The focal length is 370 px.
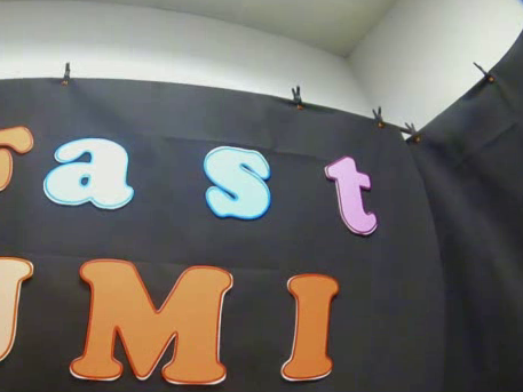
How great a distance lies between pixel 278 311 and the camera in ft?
2.72

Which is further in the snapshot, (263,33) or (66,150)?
(263,33)

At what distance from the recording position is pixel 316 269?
940 millimetres

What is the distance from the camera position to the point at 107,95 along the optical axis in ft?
3.37

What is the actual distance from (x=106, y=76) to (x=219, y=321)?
955 mm

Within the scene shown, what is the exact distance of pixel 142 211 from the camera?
81.4cm

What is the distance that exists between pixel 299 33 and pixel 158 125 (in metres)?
1.83

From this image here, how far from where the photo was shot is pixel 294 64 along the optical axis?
2075 mm

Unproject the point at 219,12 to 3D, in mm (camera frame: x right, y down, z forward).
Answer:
(-106, -1314, 2121)

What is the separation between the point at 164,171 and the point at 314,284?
48.5 centimetres

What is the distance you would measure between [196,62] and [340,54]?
135.7 cm

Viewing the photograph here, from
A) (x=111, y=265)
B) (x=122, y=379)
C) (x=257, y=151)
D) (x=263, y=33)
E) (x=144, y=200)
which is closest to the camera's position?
(x=122, y=379)

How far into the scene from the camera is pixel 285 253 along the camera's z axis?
0.92 metres

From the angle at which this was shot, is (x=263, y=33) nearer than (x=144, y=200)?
No

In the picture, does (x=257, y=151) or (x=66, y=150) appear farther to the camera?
(x=257, y=151)

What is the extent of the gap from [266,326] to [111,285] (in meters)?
0.36

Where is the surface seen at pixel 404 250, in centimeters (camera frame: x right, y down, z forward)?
(47.4, 16.2, 113.7)

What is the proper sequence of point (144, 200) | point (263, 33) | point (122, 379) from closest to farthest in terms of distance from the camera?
1. point (122, 379)
2. point (144, 200)
3. point (263, 33)

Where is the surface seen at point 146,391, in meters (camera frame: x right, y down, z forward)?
(-0.194, 0.430, 0.605)

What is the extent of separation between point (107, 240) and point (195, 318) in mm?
265

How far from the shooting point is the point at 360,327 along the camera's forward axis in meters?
0.92

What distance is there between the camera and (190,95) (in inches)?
45.14

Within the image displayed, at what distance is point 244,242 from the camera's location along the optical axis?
880 mm
